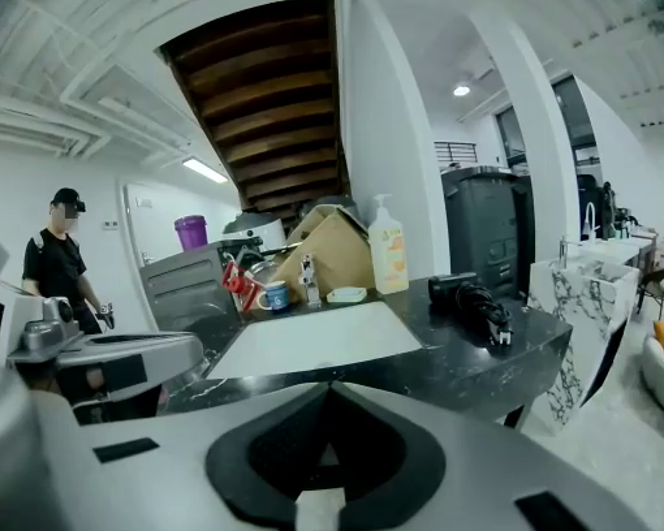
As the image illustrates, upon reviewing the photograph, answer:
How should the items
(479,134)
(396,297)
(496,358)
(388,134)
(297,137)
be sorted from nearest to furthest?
1. (496,358)
2. (396,297)
3. (388,134)
4. (297,137)
5. (479,134)

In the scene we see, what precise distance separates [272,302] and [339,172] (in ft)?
7.27

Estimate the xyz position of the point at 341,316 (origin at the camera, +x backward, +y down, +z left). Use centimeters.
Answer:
(-52.5, 14.1, -2.7)

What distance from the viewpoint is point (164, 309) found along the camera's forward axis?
2.619 ft

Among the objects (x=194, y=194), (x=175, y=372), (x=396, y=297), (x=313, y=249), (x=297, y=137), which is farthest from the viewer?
(x=194, y=194)

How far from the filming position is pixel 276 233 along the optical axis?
1.62 meters

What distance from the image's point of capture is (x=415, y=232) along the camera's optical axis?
3.535ft

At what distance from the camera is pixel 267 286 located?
1.988 feet

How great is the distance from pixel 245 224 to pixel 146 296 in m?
0.91

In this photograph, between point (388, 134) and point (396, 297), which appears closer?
point (396, 297)

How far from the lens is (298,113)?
1.61 m

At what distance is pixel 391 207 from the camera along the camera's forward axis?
137.5 centimetres

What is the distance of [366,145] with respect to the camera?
5.104ft

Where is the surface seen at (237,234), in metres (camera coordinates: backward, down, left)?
(-1.493, -0.256, 0.756)

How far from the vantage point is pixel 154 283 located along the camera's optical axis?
78.0 centimetres

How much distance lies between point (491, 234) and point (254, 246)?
1.45 m

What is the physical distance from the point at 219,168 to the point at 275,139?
1.72 meters

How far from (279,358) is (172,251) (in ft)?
9.83

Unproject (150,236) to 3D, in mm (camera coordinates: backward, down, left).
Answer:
(-2034, -441, 2370)

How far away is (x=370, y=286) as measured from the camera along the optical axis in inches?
27.79

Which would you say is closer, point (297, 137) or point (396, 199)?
point (396, 199)

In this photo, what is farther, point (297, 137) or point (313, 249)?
point (297, 137)

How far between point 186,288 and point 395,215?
4.319ft
